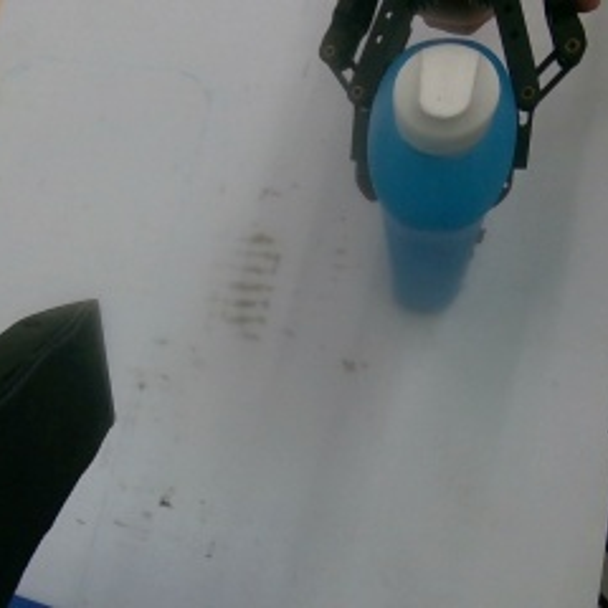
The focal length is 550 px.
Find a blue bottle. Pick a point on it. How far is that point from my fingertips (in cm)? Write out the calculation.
Where the fingertips would meet: at (353, 340), depth ≈ 11.4 cm
Blue bottle: at (442, 117), depth ≈ 16.8 cm
Forward = object depth - fingertip depth = 16.8 - 11.4 = 5.4 cm
Right of the fingertips ≈ 3.2 cm
Down from the fingertips ≈ -6.5 cm
Straight-line distance = √(forward² + right² + down²) = √(5.4² + 3.2² + (-6.5)²) = 9.0 cm
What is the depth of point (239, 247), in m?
0.373
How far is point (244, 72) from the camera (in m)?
0.400
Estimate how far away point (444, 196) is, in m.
0.198
